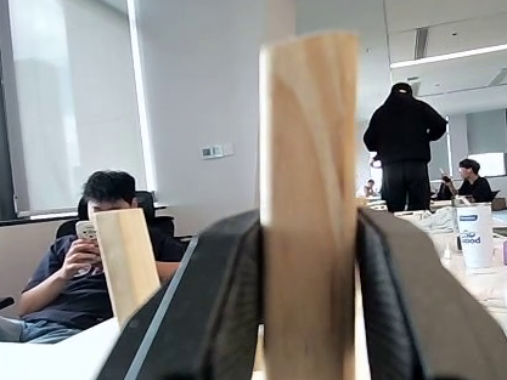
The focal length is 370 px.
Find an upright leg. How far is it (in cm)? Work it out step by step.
Position in the image: (311, 107)
Edges: (264, 256), (354, 256)
Span in pixels = 354 - 264 = 90 px
Real span ~ 2.1 cm
Depth = focal length * real span / span in pixels = 370 * 2.1 / 90 = 8.6 cm
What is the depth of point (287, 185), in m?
0.083
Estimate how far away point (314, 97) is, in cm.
8.2
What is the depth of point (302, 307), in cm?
8.4
